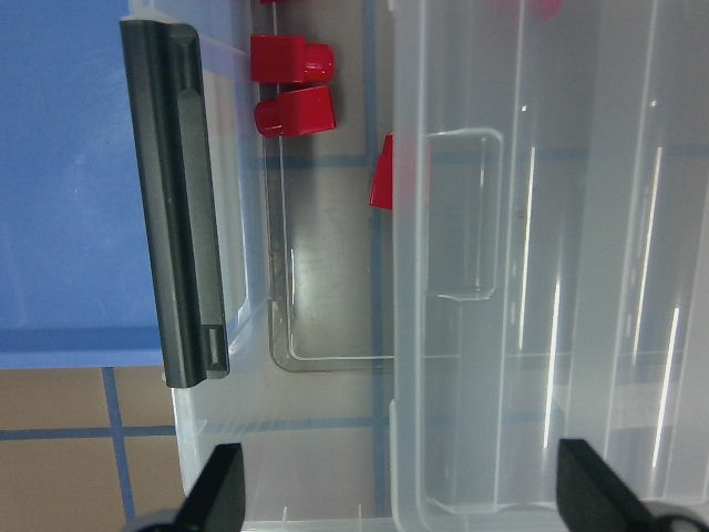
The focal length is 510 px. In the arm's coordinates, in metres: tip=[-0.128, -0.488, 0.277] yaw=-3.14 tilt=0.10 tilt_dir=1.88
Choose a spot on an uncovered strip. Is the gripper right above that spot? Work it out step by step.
Uncovered strip: at (332, 266)
Where the gripper would land: (364, 267)
Offset right in the picture ≈ -0.026 m
Offset up in the picture ≈ 0.002 m
Picture right, in the arm's axes = (cos(yaw), sin(yaw)) = (cos(-3.14), sin(-3.14)) = (-1.000, -0.002)
Picture up, in the arm's axes = (-sin(yaw), cos(yaw)) = (0.002, -1.000)
Move = offset right * picture right + offset up * picture up = -0.026 * (-1.000, -0.002) + 0.002 * (0.002, -1.000) = (0.026, -0.002) m
New position = tip + move = (-0.128, -0.488) + (0.026, -0.002) = (-0.102, -0.490) m
Distance to move = sqrt(0.026^2 + (-0.002)^2) = 0.026 m
Lined up (within 0.02 m)? 0.026 >= 0.02, so no
